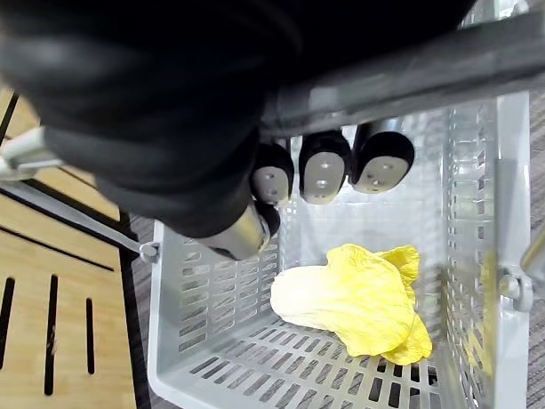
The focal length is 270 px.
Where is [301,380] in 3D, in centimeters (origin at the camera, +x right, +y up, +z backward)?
(2.7, -16.2, -24.4)

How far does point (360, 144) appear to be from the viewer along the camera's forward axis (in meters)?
0.095

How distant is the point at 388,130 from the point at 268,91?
0.049m

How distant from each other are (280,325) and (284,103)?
1.068ft

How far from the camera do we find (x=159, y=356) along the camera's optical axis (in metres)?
0.244

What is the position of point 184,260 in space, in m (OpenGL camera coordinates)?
(-0.089, -0.056, -0.270)

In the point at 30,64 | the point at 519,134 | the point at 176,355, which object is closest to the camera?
the point at 30,64

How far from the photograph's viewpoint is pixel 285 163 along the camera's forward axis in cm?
9.1

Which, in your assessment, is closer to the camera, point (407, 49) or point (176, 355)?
point (407, 49)

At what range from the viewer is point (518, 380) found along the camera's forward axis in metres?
0.122

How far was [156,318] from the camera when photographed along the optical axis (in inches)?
9.73

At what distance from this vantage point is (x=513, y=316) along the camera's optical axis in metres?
0.124

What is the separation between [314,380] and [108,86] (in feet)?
0.905

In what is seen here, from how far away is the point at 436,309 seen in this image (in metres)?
0.292

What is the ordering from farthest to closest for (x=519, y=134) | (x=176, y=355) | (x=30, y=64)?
1. (x=176, y=355)
2. (x=519, y=134)
3. (x=30, y=64)

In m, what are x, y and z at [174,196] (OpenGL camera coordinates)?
(-0.023, 0.002, -0.064)

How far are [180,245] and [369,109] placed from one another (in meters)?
0.246

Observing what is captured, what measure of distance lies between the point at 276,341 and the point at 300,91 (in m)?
0.301

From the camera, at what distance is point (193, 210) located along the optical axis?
0.067 meters

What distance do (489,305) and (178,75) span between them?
17.4 cm

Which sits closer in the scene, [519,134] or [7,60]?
[7,60]

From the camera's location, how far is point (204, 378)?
24.7 centimetres

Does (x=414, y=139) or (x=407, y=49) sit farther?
(x=414, y=139)
